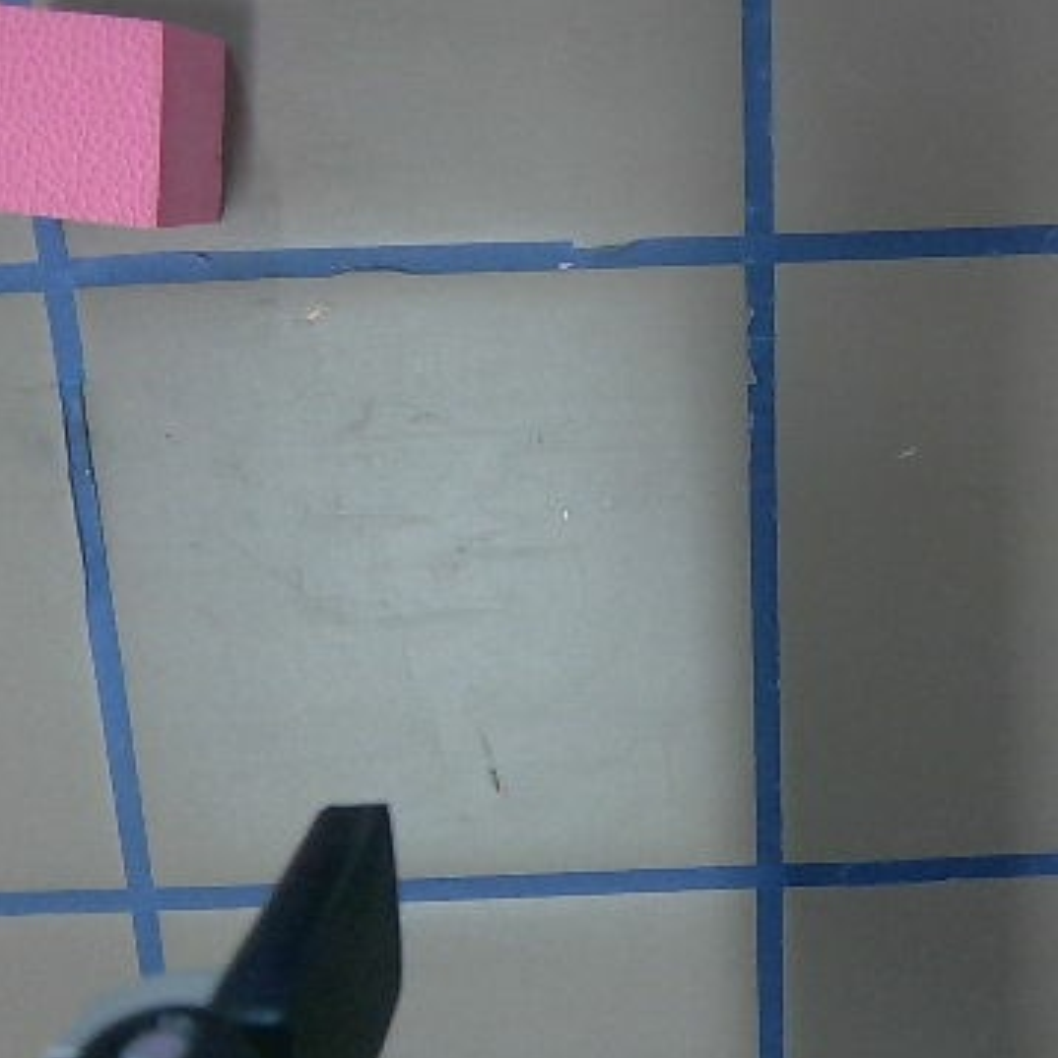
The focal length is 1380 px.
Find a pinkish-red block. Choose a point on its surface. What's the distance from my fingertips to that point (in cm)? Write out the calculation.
Where the fingertips would meet: pixel (809, 822), depth ≈ 15.9 cm
Pinkish-red block: pixel (81, 113), depth ≈ 40.3 cm
Forward = object depth - fingertip depth = 40.3 - 15.9 = 24.4 cm
Right of the fingertips ≈ -19.5 cm
Down from the fingertips ≈ -14.8 cm
Straight-line distance = √(forward² + right² + down²) = √(24.4² + (-19.5)² + (-14.8)²) = 34.6 cm
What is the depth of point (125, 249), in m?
0.473
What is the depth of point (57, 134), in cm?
40.4
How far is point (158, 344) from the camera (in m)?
0.481
